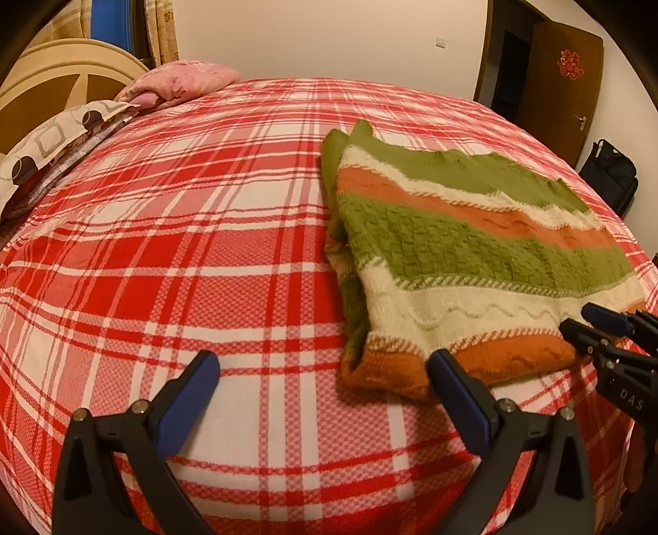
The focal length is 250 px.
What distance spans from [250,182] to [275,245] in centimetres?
9.3

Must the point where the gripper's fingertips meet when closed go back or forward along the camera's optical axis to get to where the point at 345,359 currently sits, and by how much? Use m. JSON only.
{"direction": "back", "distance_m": 0.027}

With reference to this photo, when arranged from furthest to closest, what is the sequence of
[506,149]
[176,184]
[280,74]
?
[280,74]
[506,149]
[176,184]

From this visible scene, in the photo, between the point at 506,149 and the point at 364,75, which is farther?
the point at 364,75

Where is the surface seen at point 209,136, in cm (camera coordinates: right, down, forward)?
(-16.3, -20.8, 29.6)

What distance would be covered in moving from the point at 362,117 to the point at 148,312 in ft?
1.40

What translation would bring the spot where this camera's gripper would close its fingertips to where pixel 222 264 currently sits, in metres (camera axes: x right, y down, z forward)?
(-0.059, -0.044, 0.013)

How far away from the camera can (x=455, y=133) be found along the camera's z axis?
368 mm

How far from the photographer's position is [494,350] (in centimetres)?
10.2

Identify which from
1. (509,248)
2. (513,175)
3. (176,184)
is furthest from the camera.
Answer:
(513,175)

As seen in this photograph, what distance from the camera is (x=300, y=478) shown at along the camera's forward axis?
76mm

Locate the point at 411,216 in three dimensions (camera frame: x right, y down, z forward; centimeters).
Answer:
(5.3, -3.8, 13.8)

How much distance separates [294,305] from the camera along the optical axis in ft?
0.42

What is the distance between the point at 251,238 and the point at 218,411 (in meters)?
0.11

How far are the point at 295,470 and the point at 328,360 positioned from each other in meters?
0.05

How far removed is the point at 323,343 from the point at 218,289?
0.214ft

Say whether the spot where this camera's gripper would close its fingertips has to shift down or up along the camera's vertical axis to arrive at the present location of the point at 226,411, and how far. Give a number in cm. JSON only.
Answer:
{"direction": "down", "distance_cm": 2.1}

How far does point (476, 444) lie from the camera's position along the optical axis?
0.189 feet

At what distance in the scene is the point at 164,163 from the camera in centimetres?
25.3

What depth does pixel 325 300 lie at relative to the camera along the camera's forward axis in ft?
0.43

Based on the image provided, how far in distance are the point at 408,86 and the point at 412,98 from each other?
136.0 centimetres

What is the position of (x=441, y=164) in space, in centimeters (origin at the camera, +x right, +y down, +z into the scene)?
(14.1, -13.5, 24.8)

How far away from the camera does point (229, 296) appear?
12.9 cm

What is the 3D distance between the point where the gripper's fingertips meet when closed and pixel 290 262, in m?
0.05

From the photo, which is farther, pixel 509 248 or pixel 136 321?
pixel 509 248

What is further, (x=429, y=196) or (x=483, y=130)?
(x=483, y=130)

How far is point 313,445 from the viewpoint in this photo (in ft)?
0.28
